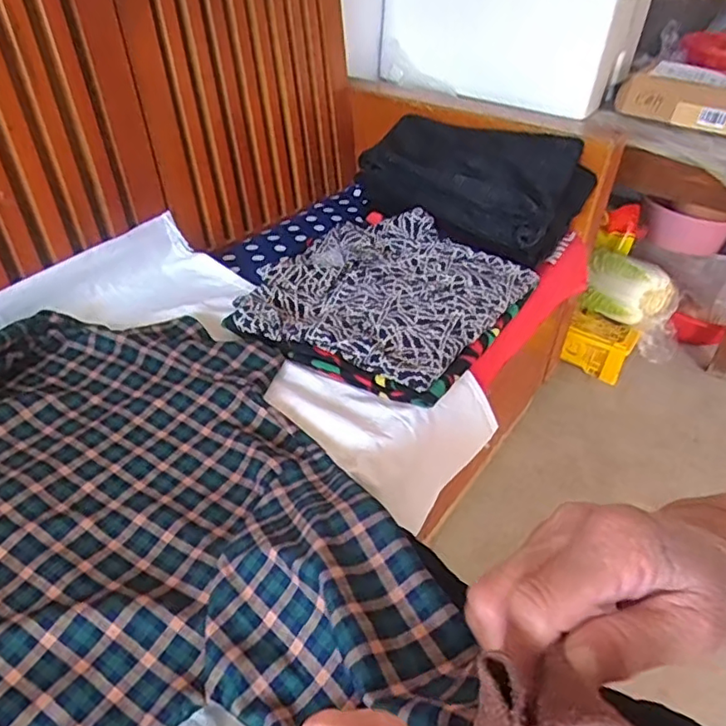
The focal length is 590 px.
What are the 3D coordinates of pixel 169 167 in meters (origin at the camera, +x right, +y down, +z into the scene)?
(-0.286, -0.290, 0.876)

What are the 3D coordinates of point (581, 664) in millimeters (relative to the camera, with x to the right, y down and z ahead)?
(74, 102, 201)

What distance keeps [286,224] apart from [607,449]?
2.427 ft

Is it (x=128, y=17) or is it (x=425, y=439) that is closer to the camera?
(x=425, y=439)

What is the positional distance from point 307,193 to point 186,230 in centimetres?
29.7

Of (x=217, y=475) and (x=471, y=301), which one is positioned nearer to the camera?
(x=217, y=475)

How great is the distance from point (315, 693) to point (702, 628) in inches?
10.35

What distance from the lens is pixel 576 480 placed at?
3.624 ft

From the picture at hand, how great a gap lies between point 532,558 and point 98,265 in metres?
0.753

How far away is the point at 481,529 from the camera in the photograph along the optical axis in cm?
101.5

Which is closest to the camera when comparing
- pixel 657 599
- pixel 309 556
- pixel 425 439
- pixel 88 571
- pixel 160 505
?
pixel 657 599

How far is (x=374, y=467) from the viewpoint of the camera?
1.956 ft

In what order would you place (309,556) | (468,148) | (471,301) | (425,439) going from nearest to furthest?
(309,556)
(425,439)
(471,301)
(468,148)

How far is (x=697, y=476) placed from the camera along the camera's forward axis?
1.106m

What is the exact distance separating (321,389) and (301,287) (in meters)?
0.193

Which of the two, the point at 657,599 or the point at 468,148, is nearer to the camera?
the point at 657,599

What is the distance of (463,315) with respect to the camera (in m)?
0.738

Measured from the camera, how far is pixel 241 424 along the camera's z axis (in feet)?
2.085

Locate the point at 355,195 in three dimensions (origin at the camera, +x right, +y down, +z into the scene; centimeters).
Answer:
(-1.6, -33.1, 117.0)

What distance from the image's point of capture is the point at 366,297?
803 millimetres

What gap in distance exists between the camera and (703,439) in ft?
3.989

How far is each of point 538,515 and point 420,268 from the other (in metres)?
0.502

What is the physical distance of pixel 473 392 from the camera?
73.3 centimetres
